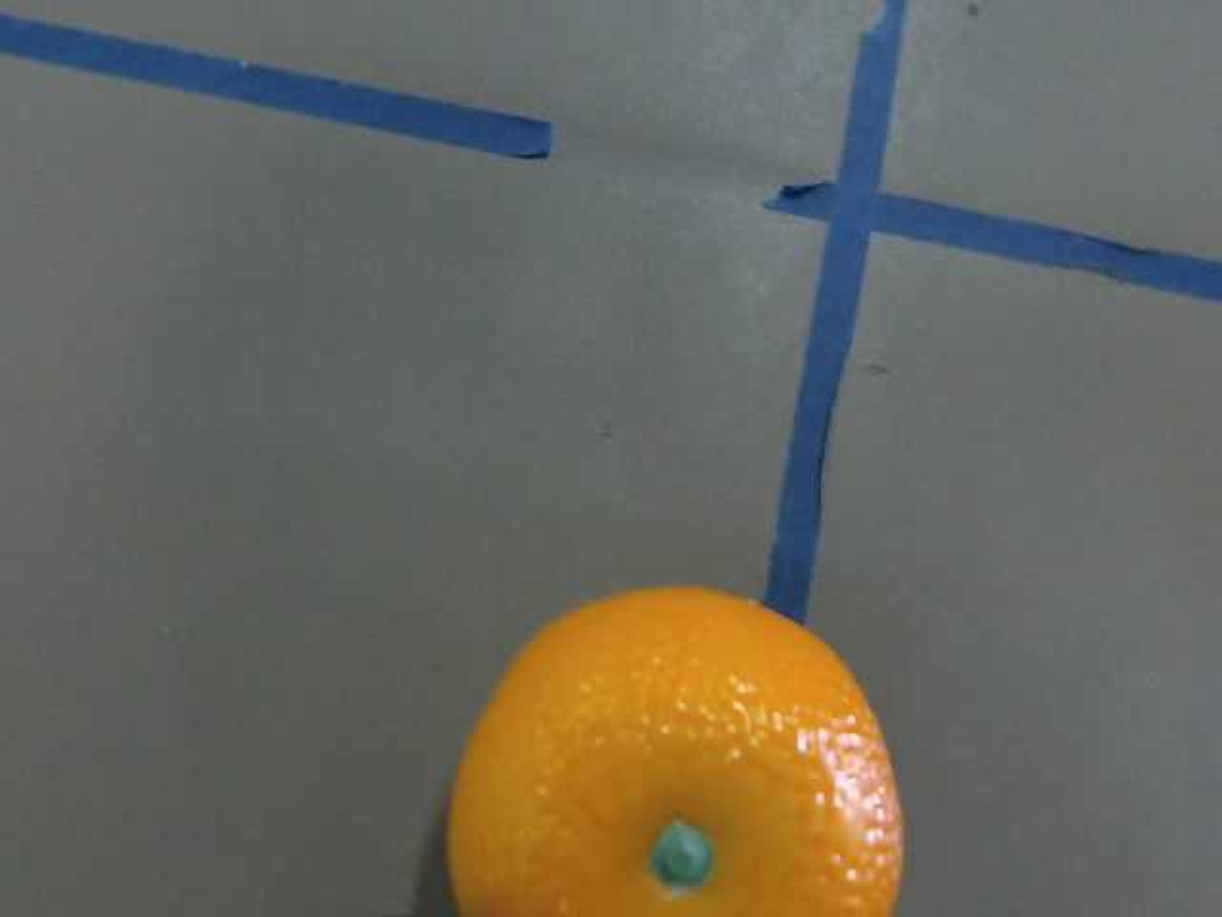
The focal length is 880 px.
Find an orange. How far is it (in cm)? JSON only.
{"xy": [676, 753], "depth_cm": 14.7}
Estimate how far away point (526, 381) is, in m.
0.202
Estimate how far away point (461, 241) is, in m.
0.207
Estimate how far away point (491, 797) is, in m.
0.157
